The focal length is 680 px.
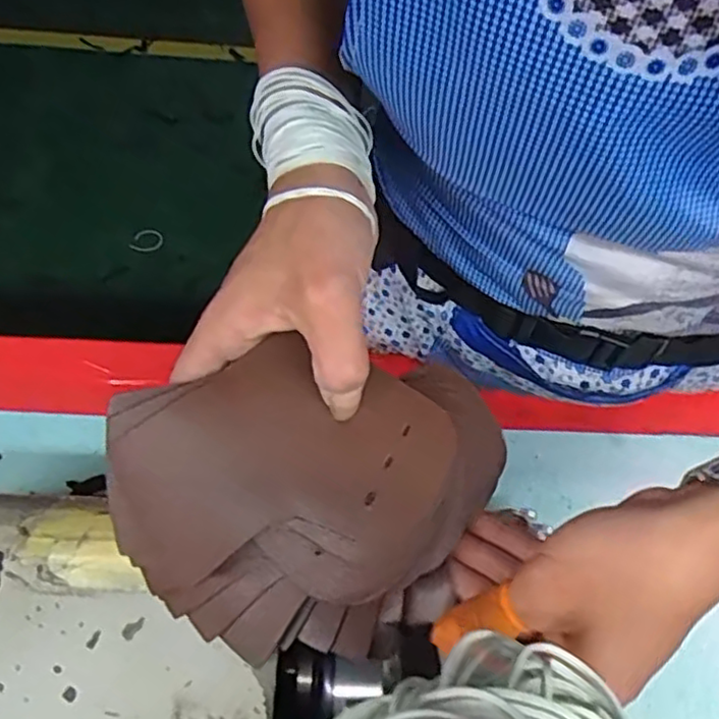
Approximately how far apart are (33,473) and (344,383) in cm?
31.7

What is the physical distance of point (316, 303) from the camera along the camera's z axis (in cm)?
26.0

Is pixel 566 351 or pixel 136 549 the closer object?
pixel 136 549

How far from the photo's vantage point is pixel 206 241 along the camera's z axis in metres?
1.447

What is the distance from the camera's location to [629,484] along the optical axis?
1.608ft

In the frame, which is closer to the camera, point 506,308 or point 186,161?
point 506,308

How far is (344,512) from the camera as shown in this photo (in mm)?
280

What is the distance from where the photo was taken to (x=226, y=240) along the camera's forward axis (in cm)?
147.5

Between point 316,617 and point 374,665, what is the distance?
0.108 ft

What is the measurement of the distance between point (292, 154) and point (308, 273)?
0.059 m

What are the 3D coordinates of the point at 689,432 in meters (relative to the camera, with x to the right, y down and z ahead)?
(0.243, 0.054, 0.503)

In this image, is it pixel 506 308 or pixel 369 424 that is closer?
pixel 369 424

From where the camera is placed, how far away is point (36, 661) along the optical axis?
0.301m

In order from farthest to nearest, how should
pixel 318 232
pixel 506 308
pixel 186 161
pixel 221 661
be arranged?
pixel 186 161 > pixel 506 308 > pixel 221 661 > pixel 318 232

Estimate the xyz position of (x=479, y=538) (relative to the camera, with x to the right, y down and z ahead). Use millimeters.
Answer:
(55, 82, 314)

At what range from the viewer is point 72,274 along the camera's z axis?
1.508 m

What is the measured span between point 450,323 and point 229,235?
44.59 inches

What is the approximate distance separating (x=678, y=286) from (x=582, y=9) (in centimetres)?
16.7

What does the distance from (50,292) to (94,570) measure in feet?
4.253

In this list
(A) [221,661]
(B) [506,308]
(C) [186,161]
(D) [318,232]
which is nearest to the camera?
(D) [318,232]

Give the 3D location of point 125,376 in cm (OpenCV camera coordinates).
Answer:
(-17.5, 1.3, 51.2)

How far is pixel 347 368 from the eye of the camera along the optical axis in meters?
0.261

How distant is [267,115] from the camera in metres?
0.306
